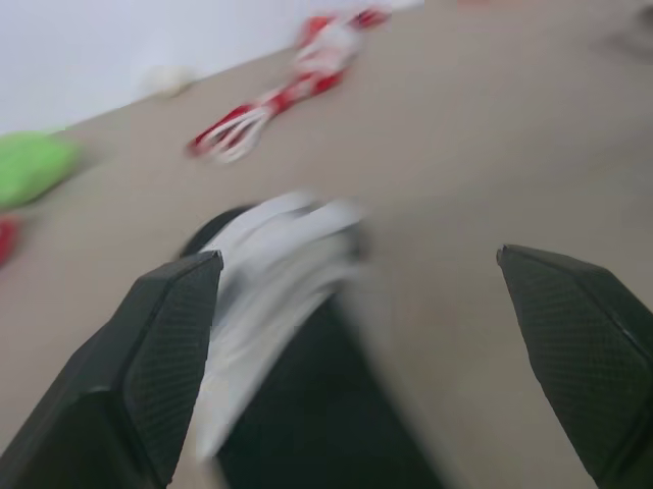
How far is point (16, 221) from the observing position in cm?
36.4

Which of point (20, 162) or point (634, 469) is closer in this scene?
point (634, 469)

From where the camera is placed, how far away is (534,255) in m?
0.089

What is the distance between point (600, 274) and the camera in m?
0.074

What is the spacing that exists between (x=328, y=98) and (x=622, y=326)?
1.352ft

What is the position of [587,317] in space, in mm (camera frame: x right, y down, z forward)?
(45, 13, 69)

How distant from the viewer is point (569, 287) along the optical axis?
7.4 centimetres

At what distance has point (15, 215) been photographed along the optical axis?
0.371 m

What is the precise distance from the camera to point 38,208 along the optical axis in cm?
37.5

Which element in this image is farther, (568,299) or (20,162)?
(20,162)

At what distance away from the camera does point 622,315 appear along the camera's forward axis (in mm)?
64

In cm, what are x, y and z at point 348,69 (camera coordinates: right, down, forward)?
(2.5, -21.1, 48.2)

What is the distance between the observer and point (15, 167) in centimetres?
35.8

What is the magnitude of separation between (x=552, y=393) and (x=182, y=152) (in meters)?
0.396

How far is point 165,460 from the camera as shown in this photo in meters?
0.068

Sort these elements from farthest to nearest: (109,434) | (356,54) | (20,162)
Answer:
(356,54)
(20,162)
(109,434)

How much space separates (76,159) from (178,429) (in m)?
0.434

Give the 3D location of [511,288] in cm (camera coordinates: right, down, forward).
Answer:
(4.6, 1.1, 10.0)

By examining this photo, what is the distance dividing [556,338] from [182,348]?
0.240 feet

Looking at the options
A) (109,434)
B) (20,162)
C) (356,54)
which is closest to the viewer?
(109,434)

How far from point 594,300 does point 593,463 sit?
2.8cm

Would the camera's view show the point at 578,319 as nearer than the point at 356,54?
Yes

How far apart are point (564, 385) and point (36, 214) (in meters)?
0.434
